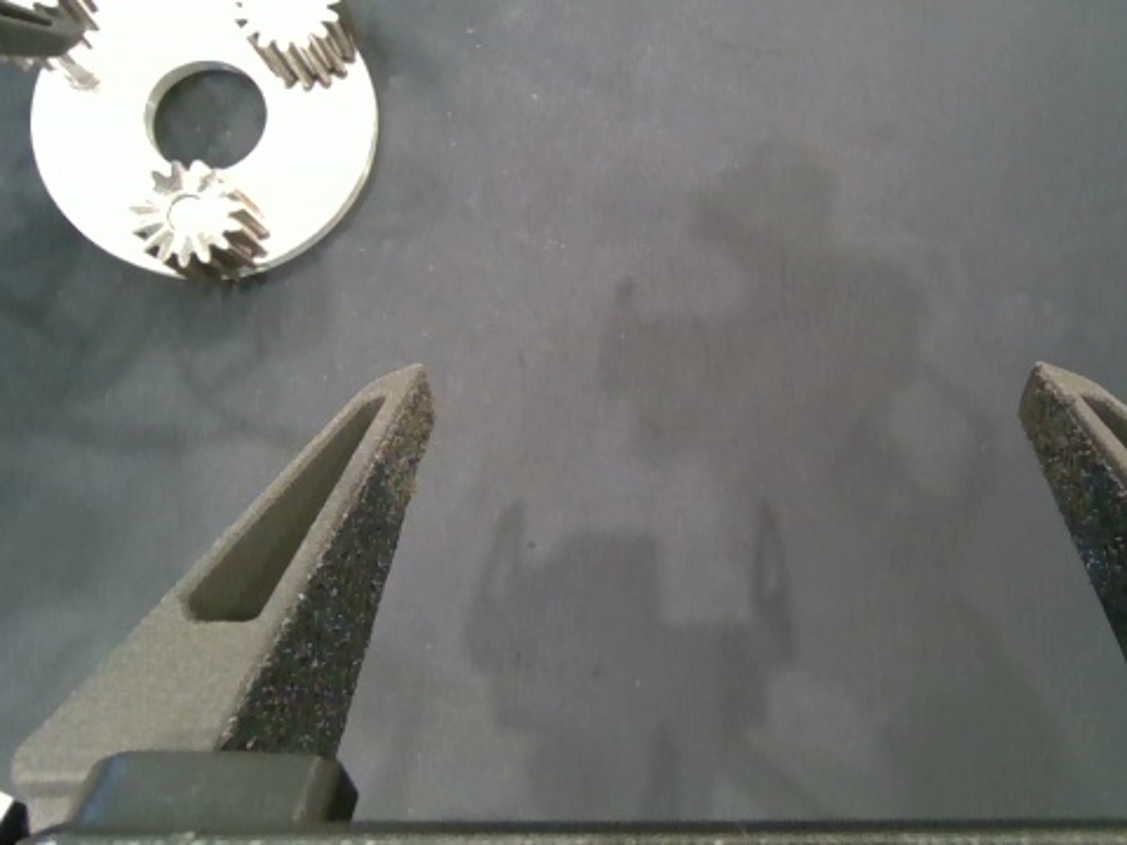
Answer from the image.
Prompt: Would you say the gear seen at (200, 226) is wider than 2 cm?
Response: Yes.

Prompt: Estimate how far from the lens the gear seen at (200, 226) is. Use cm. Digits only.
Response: 30.0

